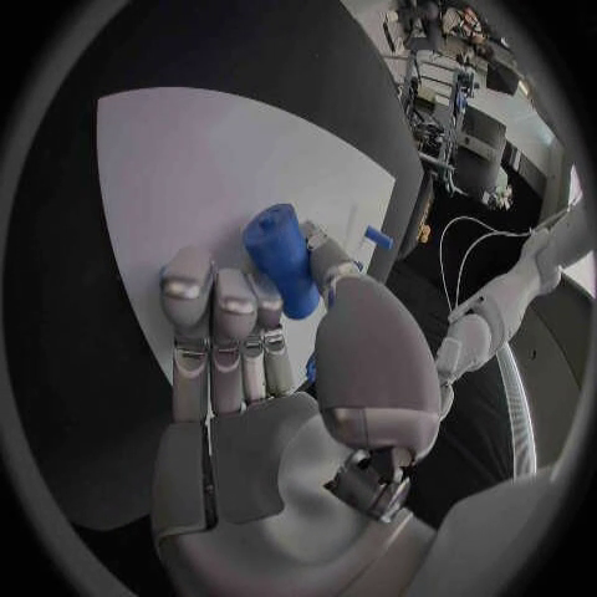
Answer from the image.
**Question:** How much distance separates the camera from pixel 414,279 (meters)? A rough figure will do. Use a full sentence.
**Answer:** Looking through the camera, pixel 414,279 is about 2.17 m away.

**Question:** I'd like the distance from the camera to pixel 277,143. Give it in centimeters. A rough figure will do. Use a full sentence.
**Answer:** The range from the camera to pixel 277,143 is 9 cm.

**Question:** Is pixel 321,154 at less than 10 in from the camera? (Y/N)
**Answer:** Y

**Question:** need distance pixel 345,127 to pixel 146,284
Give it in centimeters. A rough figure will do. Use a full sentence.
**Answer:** The 3D distance between pixel 345,127 and pixel 146,284 comes to 19 cm.

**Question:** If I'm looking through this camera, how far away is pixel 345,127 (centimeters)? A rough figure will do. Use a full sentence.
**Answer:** The camera sees pixel 345,127 at a depth of 12 cm.

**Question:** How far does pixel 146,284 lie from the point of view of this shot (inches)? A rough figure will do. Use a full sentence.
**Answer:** Pixel 146,284 has a depth from the camera of 3 in.

